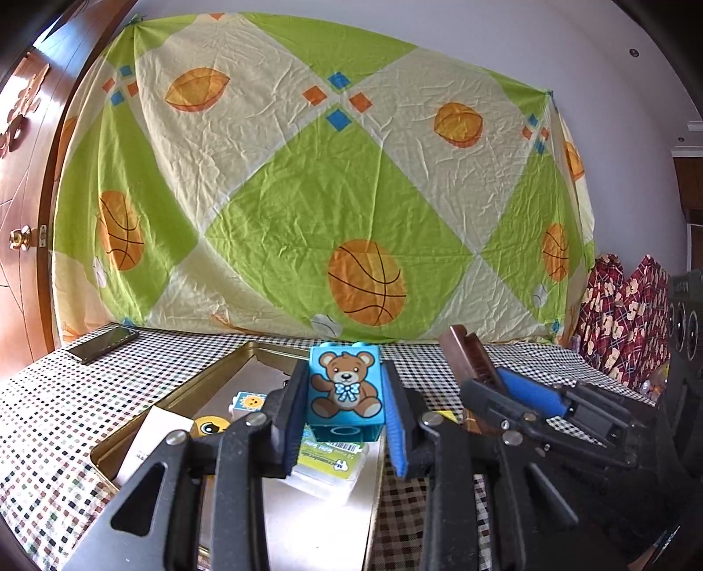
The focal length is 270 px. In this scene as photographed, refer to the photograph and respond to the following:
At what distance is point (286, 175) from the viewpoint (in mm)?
430

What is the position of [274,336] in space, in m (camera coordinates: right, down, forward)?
(-0.139, 0.072, 0.527)

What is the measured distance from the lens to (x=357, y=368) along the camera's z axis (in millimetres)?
114

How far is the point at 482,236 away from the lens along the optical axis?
520 millimetres

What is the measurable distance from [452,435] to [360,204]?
0.449m

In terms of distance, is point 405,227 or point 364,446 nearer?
point 364,446

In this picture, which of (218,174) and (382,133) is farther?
(382,133)

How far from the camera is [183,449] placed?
0.061 meters

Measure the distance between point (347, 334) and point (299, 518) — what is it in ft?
1.310

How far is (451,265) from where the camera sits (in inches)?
20.47

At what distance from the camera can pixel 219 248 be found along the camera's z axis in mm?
452

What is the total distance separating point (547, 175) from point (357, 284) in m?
0.624

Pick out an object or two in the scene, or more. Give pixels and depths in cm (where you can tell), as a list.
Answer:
- phone [103,344]
- white card [150,443]
- blue toy block [346,388]: 10.9 cm
- yellow toy [211,428]
- comb [466,355]: 14.7 cm
- sun-picture block [248,402]: 24.3 cm

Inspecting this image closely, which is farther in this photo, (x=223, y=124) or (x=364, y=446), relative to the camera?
(x=223, y=124)

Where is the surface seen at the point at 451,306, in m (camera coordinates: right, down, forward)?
(0.228, 0.013, 0.539)

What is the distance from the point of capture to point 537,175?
51.8 cm

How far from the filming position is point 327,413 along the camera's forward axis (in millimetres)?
103

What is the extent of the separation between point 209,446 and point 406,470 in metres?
0.062
